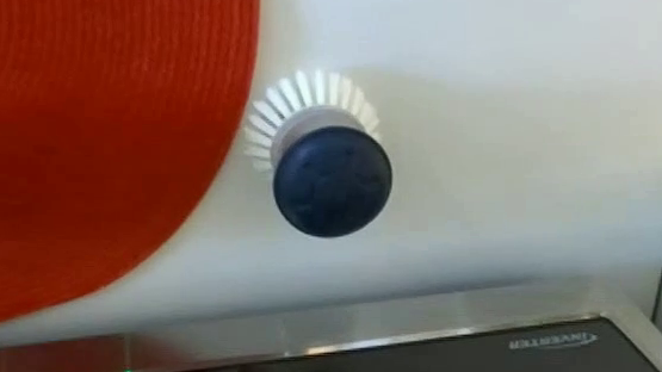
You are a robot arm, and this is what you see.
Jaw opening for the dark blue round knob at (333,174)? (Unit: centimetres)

Approx. 5.6 cm.

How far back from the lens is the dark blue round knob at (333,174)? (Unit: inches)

Approx. 16.2 in.

